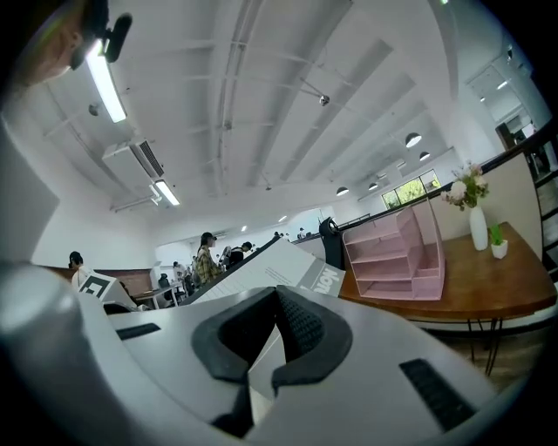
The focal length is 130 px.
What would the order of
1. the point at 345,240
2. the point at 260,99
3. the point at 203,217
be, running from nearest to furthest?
the point at 345,240, the point at 260,99, the point at 203,217

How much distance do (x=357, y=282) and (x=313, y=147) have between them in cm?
442.8

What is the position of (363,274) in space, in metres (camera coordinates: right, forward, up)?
(0.358, 0.468, -0.226)

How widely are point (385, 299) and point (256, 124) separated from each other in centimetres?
347.0

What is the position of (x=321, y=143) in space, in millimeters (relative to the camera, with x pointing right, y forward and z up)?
(1428, 3771, 2504)

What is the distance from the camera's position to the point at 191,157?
2.656 metres

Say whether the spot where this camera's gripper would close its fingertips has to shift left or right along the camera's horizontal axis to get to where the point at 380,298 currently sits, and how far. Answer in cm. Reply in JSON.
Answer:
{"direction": "right", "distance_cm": 39.8}

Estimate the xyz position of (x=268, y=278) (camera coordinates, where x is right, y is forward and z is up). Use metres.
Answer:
(-0.012, 0.172, -0.080)

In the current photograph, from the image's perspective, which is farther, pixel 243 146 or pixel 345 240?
pixel 243 146

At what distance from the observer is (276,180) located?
5434 millimetres

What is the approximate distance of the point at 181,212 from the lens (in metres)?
4.228

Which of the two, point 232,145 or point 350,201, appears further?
point 350,201

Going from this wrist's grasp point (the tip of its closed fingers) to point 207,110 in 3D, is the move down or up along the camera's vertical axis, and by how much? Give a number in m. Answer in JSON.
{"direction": "up", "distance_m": 2.049}

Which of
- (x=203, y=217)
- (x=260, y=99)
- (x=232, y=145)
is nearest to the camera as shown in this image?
(x=260, y=99)

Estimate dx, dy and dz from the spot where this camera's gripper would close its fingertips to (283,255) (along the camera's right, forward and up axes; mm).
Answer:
(18, 106, -5)

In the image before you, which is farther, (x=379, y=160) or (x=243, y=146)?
(x=379, y=160)

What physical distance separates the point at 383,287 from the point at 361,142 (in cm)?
521.6

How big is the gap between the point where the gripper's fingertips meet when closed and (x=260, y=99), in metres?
3.095

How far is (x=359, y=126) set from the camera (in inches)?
127.23

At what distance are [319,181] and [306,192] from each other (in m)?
0.976

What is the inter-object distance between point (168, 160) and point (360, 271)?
3.836 m

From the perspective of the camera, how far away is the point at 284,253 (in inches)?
8.58

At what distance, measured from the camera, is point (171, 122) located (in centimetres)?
166.7

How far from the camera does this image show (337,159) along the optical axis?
4603 millimetres

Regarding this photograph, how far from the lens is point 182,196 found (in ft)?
12.658

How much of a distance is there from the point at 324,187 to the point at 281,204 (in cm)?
233.4

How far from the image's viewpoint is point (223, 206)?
4768 mm
